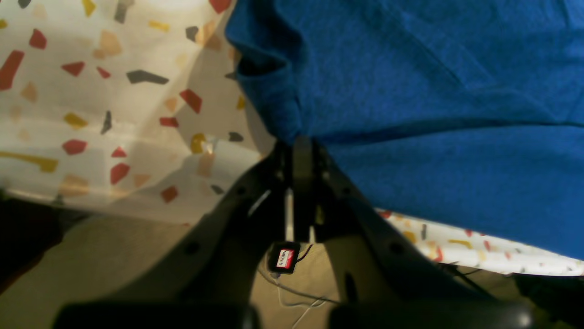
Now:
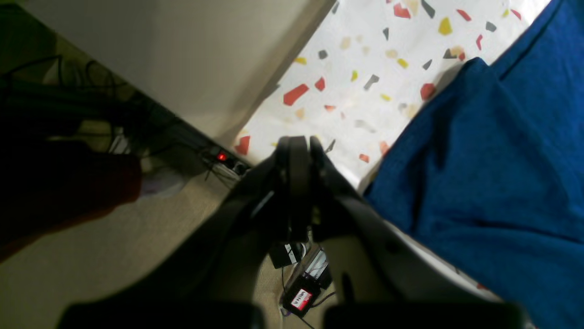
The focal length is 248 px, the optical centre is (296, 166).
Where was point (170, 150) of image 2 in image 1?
hidden
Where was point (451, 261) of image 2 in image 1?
hidden
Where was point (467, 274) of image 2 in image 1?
hidden
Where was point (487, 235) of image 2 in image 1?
[373, 155]
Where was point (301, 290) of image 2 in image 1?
[282, 251]
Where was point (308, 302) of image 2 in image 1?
[292, 258]
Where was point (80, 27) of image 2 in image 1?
out of view
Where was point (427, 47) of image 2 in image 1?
out of view
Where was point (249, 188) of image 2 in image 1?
on the gripper
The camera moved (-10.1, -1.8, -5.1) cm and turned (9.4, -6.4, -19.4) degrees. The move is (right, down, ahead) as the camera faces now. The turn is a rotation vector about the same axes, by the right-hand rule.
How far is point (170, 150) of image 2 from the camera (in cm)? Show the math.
Match in image 1: hidden, so can't triangulate
Depth ~ 92.6 cm
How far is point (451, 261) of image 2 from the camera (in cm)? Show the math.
Match in image 1: hidden, so can't triangulate
Depth ~ 22.0 cm
